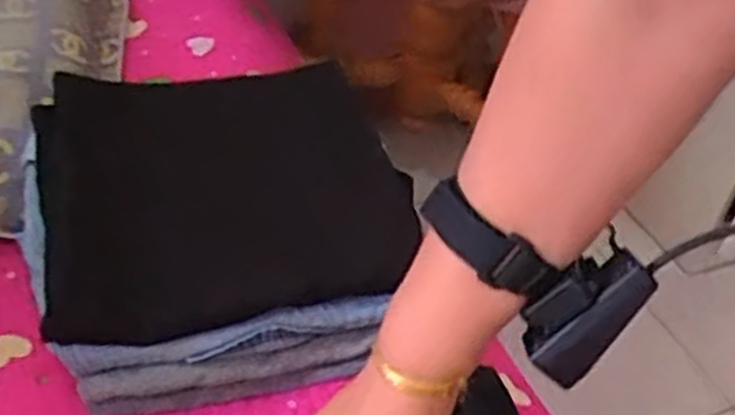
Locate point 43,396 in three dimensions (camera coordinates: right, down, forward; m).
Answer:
(-0.222, 0.129, 0.590)

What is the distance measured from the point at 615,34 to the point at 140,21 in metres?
0.71

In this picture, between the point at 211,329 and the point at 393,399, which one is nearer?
the point at 393,399

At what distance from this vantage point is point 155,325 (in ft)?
1.78

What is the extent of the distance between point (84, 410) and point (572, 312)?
1.159ft

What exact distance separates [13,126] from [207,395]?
0.967 ft

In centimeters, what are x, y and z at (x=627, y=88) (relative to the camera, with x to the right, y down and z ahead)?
(10.5, -4.8, 34.3)

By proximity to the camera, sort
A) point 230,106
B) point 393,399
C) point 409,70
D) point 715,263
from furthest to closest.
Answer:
point 715,263
point 409,70
point 230,106
point 393,399

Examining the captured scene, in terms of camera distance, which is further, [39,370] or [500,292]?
[39,370]

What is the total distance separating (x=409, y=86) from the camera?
1.22 metres

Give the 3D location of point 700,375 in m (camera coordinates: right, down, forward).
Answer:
(0.458, 0.232, 1.169)

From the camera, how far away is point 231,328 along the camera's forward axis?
0.56 metres

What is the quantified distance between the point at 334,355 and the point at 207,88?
240mm

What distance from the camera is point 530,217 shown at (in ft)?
1.25

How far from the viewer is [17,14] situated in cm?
83.5

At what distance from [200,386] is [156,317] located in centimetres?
6.9

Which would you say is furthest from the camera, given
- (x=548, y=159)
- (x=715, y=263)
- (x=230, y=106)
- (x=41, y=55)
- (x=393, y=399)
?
(x=715, y=263)

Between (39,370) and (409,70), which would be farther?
(409,70)

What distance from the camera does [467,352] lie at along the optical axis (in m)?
0.41

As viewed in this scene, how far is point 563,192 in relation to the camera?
0.37 metres

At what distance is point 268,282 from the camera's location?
57.4cm

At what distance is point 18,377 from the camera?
0.60 metres

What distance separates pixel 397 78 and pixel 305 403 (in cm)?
71.6
